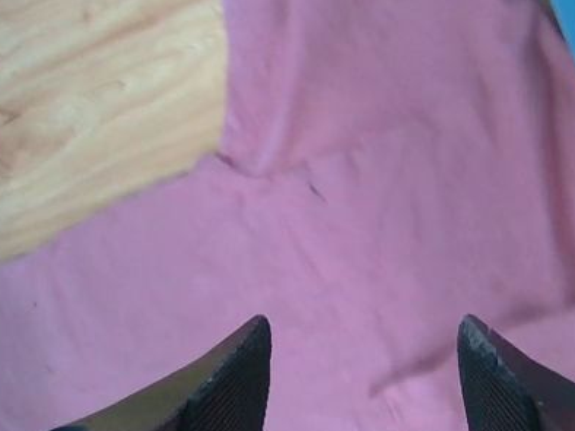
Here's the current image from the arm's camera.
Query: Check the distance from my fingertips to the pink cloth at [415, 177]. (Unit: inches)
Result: about 6.8 inches
